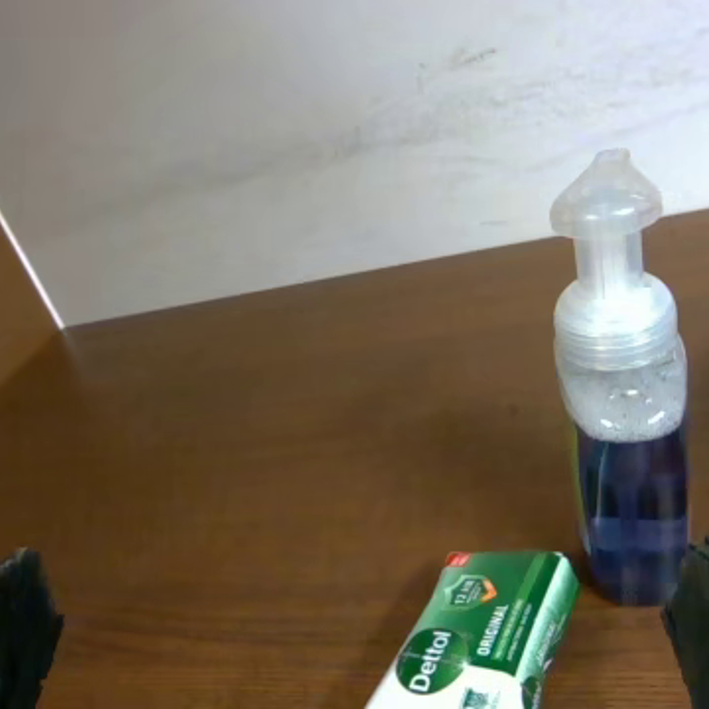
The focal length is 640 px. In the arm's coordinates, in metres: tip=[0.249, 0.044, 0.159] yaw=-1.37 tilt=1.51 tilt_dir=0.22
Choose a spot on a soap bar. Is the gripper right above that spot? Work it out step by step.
Soap bar: at (473, 660)
Going straight down, the gripper lands: below the image
Offset right in the image ≈ 0.004 m
Offset up in the image ≈ 0.073 m
Image right, in the arm's axes = (cos(yaw), sin(yaw)) = (cos(-1.37), sin(-1.37)) = (0.199, -0.980)
Image up, in the arm's axes = (-sin(yaw), cos(yaw)) = (0.980, 0.199)
Move = offset right * image right + offset up * image up = 0.004 * (0.199, -0.980) + 0.073 * (0.980, 0.199) = (0.072, 0.011) m
Goal = tip + move = (0.249, 0.044) + (0.072, 0.011) = (0.321, 0.055) m
Distance to move = sqrt(0.072^2 + 0.011^2) = 0.073 m
Lined up (within 0.02 m)? 0.073 >= 0.02, so no
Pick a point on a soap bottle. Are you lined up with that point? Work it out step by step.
Soap bottle: at (617, 341)
Going straight down, the gripper lands: below the image
Offset right in the image ≈ 0.075 m
Offset up in the image ≈ 0.124 m
Image right, in the arm's axes = (cos(yaw), sin(yaw)) = (cos(-1.37), sin(-1.37)) = (0.199, -0.980)
Image up, in the arm's axes = (-sin(yaw), cos(yaw)) = (0.980, 0.199)
Move = offset right * image right + offset up * image up = 0.075 * (0.199, -0.980) + 0.124 * (0.980, 0.199) = (0.136, -0.049) m
Goal = tip + move = (0.249, 0.044) + (0.136, -0.049) = (0.385, -0.005) m
Distance to move = sqrt(0.136^2 + (-0.049)^2) = 0.145 m
Lined up (within 0.02 m)? 0.145 >= 0.02, so no
